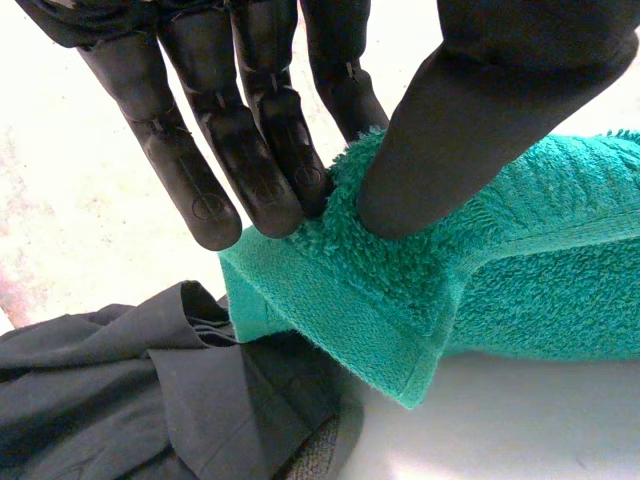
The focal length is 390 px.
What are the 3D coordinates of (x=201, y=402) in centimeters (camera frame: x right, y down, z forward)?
(-7.3, 9.8, 24.0)

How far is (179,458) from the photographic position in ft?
0.780

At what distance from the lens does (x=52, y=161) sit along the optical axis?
0.559m

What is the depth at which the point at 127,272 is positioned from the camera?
0.603m

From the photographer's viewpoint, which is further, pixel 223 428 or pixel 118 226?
pixel 118 226

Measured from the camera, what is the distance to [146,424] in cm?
24.3

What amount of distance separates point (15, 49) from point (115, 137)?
0.163 meters

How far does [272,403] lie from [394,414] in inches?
3.52

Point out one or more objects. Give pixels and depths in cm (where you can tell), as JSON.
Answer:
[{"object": "dark garment", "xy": [131, 391], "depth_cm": 25.7}, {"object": "green towel", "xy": [420, 271]}]

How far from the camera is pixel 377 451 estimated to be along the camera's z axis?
10.00 inches

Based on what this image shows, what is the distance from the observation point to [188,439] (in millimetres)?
231

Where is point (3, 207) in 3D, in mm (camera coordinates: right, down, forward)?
(-446, -51, 547)

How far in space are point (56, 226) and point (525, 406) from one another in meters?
0.621

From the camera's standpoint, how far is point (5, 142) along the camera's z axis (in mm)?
541

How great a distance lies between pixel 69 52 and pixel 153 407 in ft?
1.785

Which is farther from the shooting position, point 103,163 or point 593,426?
point 103,163

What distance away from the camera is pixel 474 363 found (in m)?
0.290

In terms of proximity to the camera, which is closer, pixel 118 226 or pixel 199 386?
pixel 199 386
